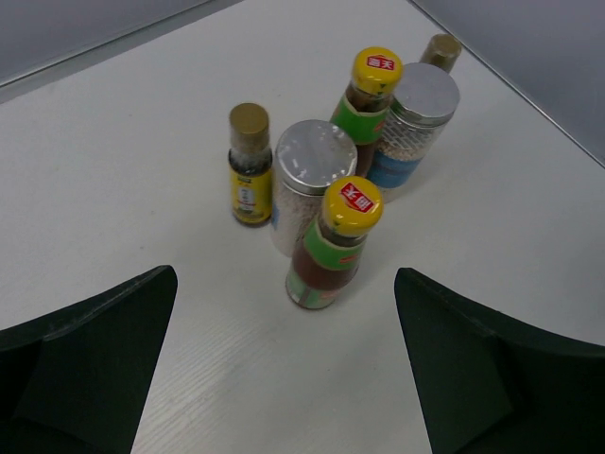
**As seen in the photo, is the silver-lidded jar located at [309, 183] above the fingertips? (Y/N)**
Y.

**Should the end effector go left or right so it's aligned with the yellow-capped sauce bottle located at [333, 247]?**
From what I can see, right.

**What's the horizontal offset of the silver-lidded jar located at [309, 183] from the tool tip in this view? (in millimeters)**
12 mm to the right.

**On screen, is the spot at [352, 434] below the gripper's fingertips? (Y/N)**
Y.

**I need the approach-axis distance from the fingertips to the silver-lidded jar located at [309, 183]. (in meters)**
0.101 m or so.

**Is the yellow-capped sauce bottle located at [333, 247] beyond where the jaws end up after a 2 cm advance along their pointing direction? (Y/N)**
Y

